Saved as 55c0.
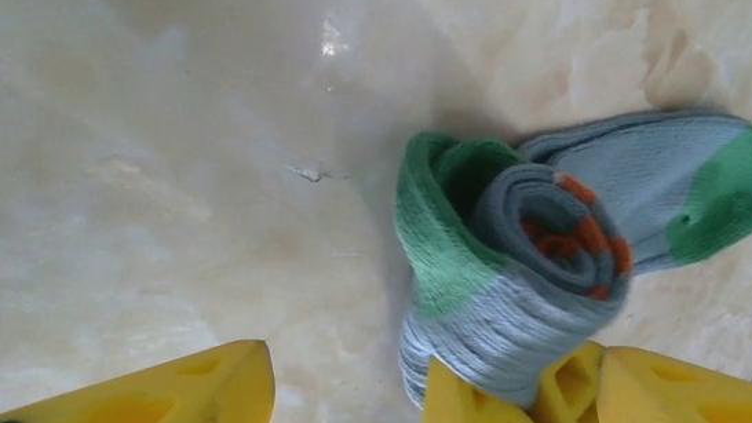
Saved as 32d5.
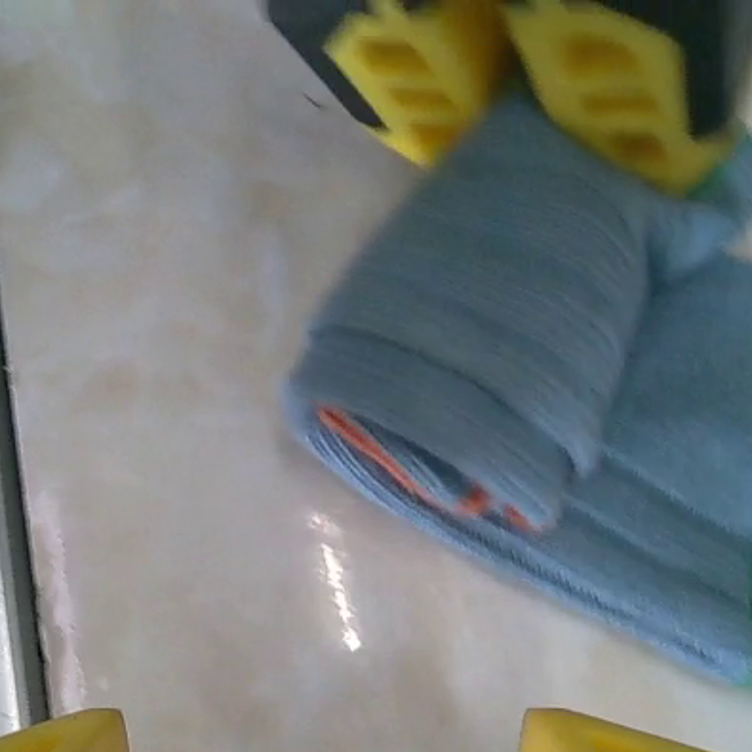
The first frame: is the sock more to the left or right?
right
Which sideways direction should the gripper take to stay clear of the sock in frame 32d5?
left
